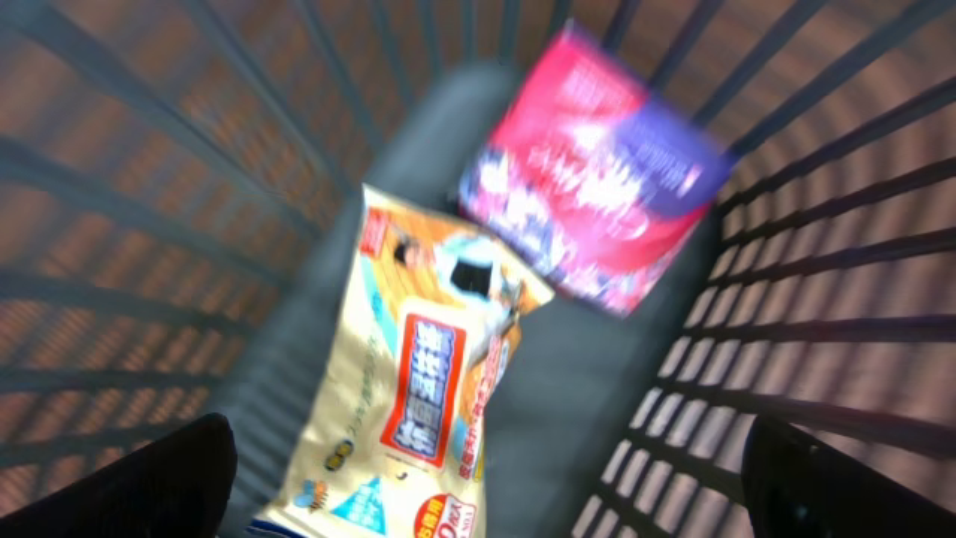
[request] In this wrist-cam shot, is the snack bag at [592, 181] on the left or the right side of the fingers?
[reply] Right.
[request] How far forward of the tool tip is the snack bag at [592, 181], along the tool axis, in centimeters?
[reply] 19.8cm forward.
